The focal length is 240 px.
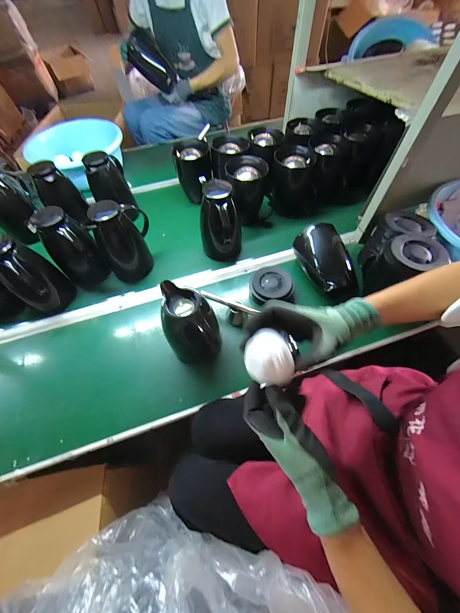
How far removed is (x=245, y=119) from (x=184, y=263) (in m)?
1.989

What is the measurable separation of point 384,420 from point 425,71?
1.046 m

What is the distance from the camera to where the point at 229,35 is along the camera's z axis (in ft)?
3.405

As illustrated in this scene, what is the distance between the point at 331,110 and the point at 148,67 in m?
0.783

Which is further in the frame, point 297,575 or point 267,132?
point 267,132

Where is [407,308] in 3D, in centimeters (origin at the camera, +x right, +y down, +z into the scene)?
(25.3, 0.2, 34.6)

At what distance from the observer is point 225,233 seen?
2.195 feet

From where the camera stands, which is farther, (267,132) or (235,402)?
(267,132)

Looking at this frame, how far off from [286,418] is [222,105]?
1562 millimetres

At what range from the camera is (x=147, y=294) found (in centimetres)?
71.6

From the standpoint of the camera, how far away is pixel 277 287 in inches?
26.61

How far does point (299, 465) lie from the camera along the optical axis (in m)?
0.275

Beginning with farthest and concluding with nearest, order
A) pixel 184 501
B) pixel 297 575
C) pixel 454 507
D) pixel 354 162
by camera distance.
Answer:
pixel 354 162 > pixel 184 501 > pixel 297 575 > pixel 454 507

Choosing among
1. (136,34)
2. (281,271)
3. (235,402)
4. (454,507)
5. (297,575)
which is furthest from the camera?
(136,34)

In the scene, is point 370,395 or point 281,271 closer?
point 370,395

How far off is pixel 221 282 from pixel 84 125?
903 mm

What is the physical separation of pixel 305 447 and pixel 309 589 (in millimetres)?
267

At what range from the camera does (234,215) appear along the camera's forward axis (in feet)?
2.354

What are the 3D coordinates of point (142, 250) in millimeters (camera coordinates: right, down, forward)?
(-264, -169, 731)

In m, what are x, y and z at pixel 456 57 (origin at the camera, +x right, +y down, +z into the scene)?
(0.409, -0.451, 0.439)

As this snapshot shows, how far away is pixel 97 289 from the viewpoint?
0.742 meters

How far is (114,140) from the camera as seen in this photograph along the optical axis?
1052 millimetres

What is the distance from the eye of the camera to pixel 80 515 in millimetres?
533
